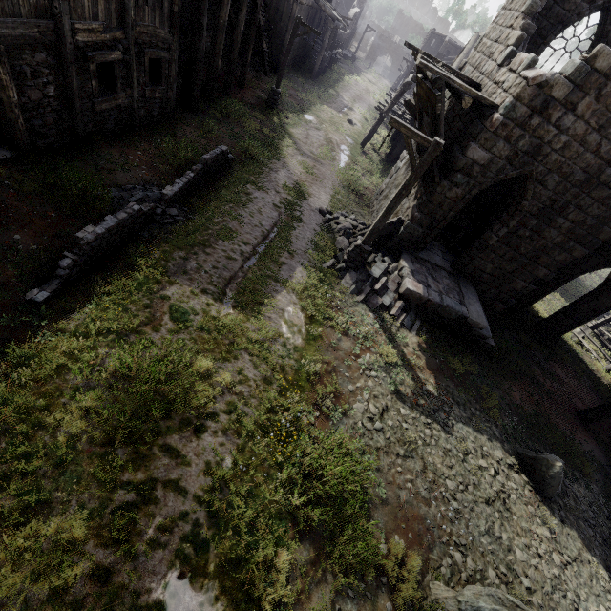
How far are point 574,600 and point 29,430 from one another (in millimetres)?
10547

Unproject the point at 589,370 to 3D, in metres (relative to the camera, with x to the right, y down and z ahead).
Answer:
(14.26, 3.28, 15.34)

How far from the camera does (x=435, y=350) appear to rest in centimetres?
1020

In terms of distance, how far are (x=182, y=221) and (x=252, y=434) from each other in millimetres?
6287

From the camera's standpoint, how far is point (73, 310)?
5680 mm

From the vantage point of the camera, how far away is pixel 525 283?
1214cm

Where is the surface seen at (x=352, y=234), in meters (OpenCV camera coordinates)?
(1.93, -2.90, 12.45)

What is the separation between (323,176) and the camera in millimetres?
16062

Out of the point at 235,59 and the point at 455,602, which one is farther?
the point at 235,59

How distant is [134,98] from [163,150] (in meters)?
1.67

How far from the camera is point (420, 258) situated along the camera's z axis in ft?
39.0

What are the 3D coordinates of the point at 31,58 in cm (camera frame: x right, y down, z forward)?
(-620, -559, 692)

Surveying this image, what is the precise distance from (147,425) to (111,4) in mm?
10817

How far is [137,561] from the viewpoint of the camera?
3.78 m

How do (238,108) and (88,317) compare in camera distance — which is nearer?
(88,317)

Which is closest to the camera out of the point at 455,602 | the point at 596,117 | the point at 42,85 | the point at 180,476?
the point at 180,476

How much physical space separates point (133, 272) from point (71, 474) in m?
4.04

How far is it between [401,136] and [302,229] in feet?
59.5

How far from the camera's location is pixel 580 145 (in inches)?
340

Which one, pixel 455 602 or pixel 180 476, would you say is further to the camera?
pixel 455 602

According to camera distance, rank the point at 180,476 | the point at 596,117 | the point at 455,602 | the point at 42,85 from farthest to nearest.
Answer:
the point at 596,117, the point at 42,85, the point at 455,602, the point at 180,476

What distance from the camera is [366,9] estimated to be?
56.0 metres

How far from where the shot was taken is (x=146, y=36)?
968 centimetres
